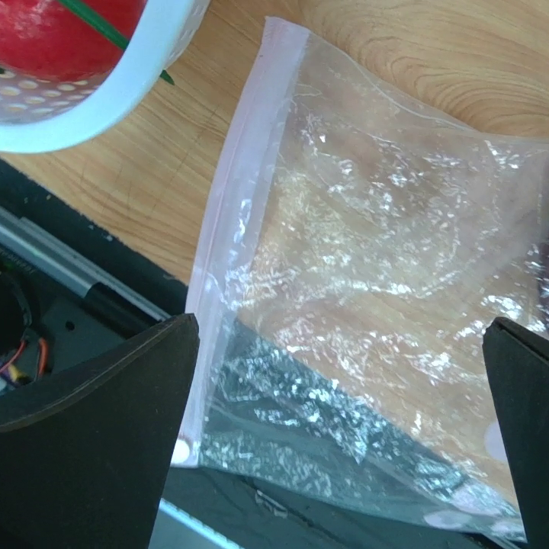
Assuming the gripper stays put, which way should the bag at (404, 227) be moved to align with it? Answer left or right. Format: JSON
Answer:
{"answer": "left"}
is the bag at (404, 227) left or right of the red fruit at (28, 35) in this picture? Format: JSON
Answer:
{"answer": "right"}
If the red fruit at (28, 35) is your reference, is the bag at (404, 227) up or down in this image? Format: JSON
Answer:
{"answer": "down"}
